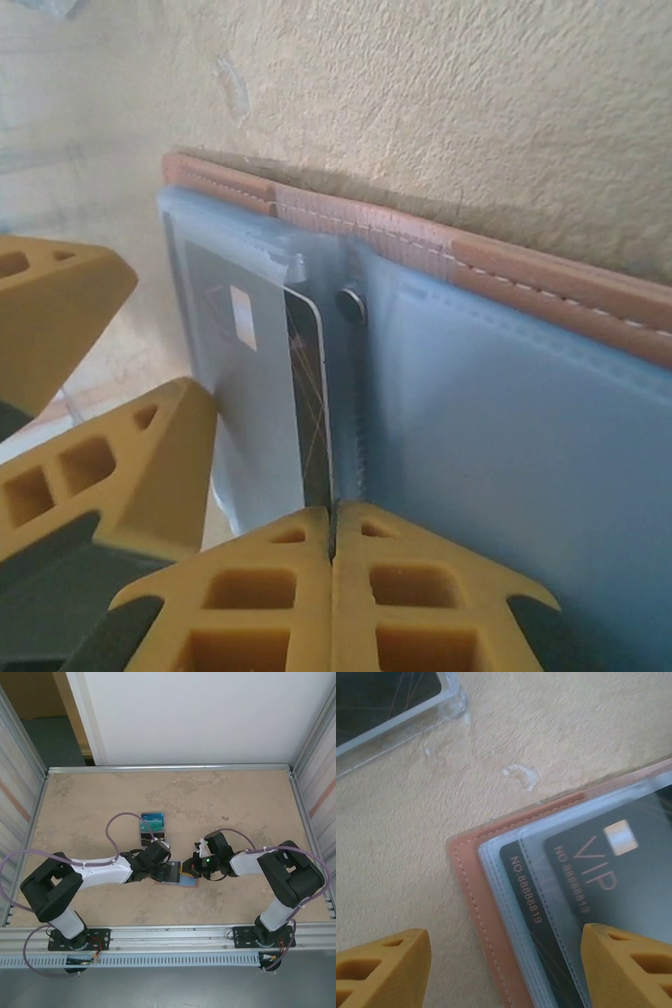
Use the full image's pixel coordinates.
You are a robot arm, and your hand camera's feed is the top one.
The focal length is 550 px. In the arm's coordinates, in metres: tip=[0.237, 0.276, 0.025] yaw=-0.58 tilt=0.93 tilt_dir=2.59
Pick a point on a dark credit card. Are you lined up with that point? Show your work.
Dark credit card: at (310, 406)
Spot straight below the gripper: (384, 503)
Error right in the image ≈ -0.014 m
Error up in the image ≈ 0.016 m
Image right, in the arm's axes = (cos(yaw), sin(yaw)) = (cos(-0.58), sin(-0.58)) = (0.836, -0.548)
Image up, in the arm's axes = (-sin(yaw), cos(yaw)) = (0.548, 0.836)
Move = error right * image right + error up * image up = -0.014 * (0.836, -0.548) + 0.016 * (0.548, 0.836) = (-0.003, 0.021) m
Goal = tip + move = (0.237, 0.276) + (-0.003, 0.021) = (0.234, 0.297) m
Distance to move = sqrt((-0.003)^2 + 0.021^2) = 0.021 m
Lined up (within 0.02 m)? 0.021 >= 0.02, so no
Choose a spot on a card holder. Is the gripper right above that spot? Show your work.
Card holder: at (560, 287)
Spot straight below the gripper: (384, 503)
Error right in the image ≈ 0.023 m
Error up in the image ≈ 0.049 m
Image right, in the arm's axes = (cos(yaw), sin(yaw)) = (cos(-0.58), sin(-0.58)) = (0.836, -0.548)
Image up, in the arm's axes = (-sin(yaw), cos(yaw)) = (0.548, 0.836)
Move = error right * image right + error up * image up = 0.023 * (0.836, -0.548) + 0.049 * (0.548, 0.836) = (0.046, 0.028) m
Goal = tip + move = (0.237, 0.276) + (0.046, 0.028) = (0.283, 0.304) m
Distance to move = sqrt(0.046^2 + 0.028^2) = 0.054 m
Lined up (within 0.02 m)? 0.054 >= 0.02, so no
